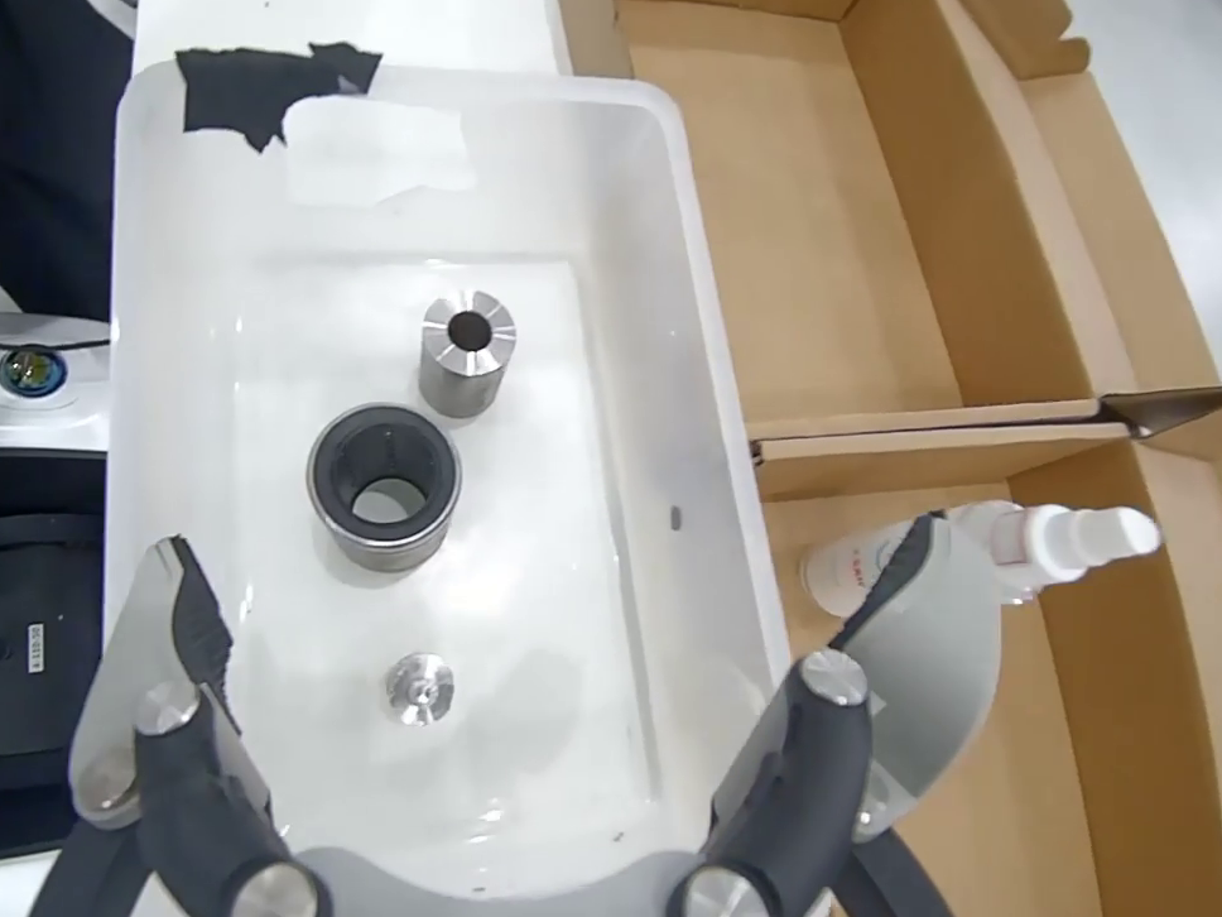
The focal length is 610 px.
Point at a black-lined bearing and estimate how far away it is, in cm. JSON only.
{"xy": [381, 446], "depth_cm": 22.6}
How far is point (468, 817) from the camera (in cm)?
24.8
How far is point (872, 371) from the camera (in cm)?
33.2
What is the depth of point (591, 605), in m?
0.28
